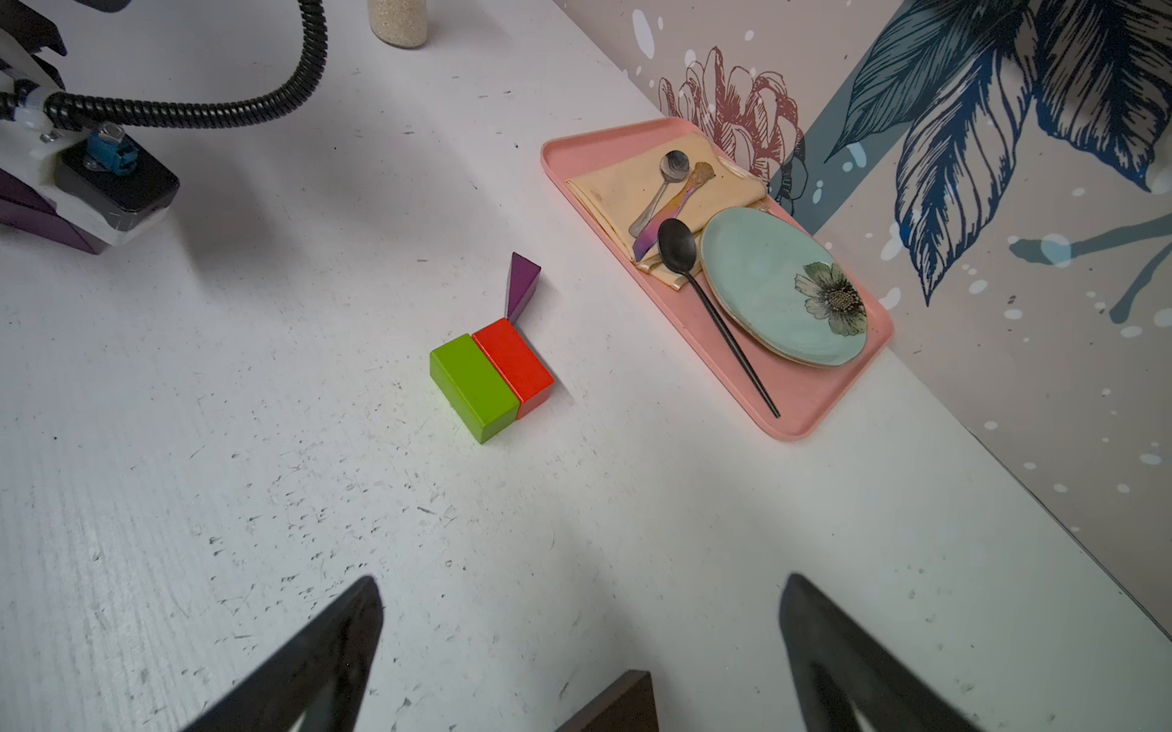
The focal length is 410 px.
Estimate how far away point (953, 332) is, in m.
0.451
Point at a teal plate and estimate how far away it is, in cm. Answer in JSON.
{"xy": [783, 288], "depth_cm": 44.8}
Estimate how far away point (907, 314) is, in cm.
47.6
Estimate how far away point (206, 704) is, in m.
0.184
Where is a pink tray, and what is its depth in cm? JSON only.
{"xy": [803, 390], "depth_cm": 38.8}
